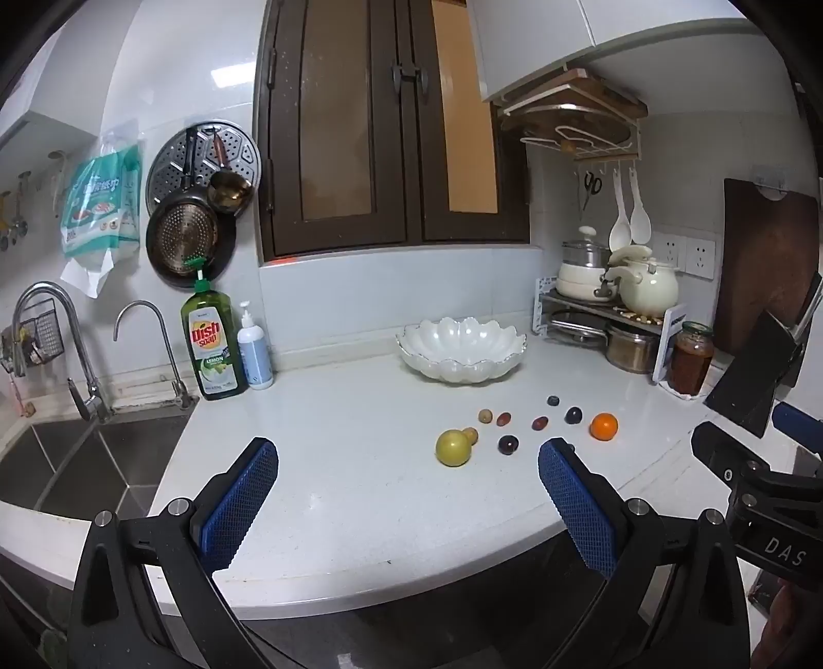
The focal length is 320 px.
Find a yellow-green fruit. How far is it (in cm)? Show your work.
Pixel: (452, 449)
Edges: (453, 429), (453, 466)
Size in pixels = 466 − 429 = 37 px
Physical size ≈ 4.9 cm
Distance from the camera = focal length × physical size ÷ size in pixels = 320 × 4.9 ÷ 37 = 42.4 cm
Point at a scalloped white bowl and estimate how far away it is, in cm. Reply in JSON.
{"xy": [467, 351], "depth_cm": 76.1}
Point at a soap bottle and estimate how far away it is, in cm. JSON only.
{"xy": [207, 317], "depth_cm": 53.2}
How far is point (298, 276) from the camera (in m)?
0.675
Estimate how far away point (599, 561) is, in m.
0.060
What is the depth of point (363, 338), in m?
0.768
